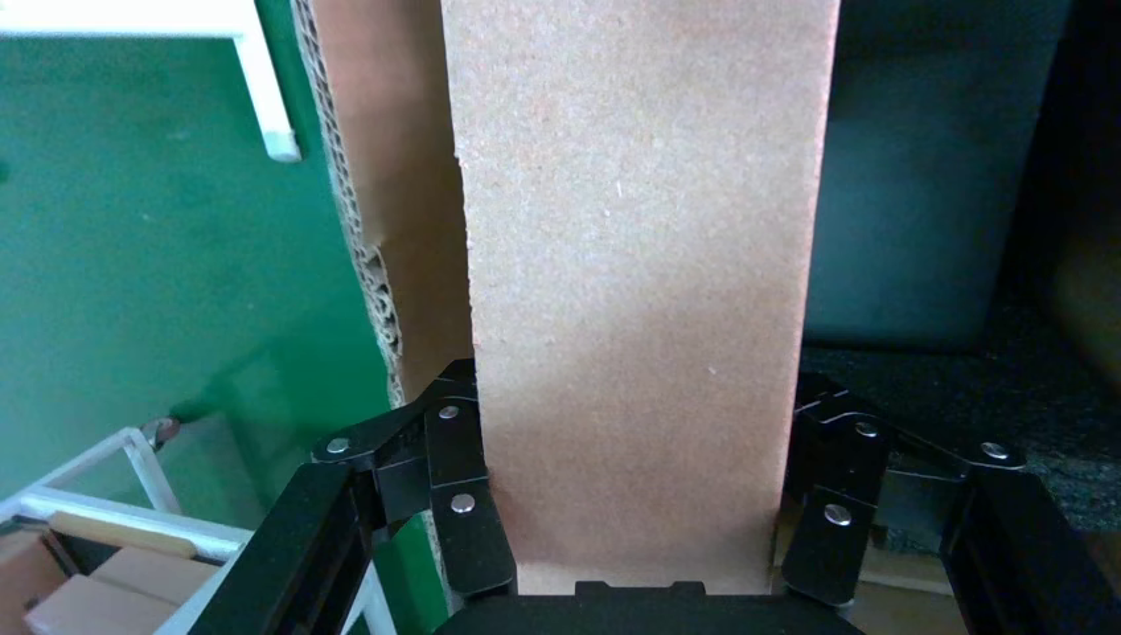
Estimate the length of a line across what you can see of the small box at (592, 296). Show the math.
Real size ≈ 5.8 cm
Edges: (471, 296), (805, 296)
Apparent size = 805 - 471 = 334 px
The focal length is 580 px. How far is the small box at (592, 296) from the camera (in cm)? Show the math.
Depth = focal length × real size / apparent size = 580 × 5.8 / 334 = 10.1 cm
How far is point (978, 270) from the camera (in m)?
0.317
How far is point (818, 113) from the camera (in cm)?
8.8
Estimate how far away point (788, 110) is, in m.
0.088
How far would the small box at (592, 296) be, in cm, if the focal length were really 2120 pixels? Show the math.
Depth = focal length × real size / apparent size = 2120 × 5.8 / 334 = 36.8 cm
